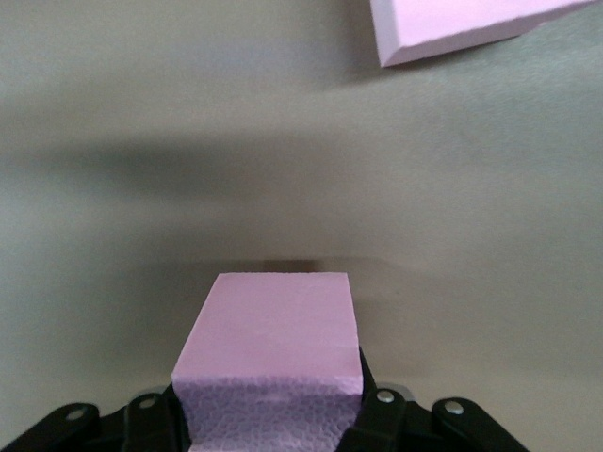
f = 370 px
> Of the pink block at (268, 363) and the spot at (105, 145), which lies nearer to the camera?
the pink block at (268, 363)
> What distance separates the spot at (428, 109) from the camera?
6.2 in
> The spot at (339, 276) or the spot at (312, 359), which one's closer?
the spot at (312, 359)
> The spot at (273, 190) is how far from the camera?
7.0 in
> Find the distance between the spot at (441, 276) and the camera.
7.2 in
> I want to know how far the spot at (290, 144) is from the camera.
6.7 in
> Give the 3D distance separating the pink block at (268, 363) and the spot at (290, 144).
3.9 in
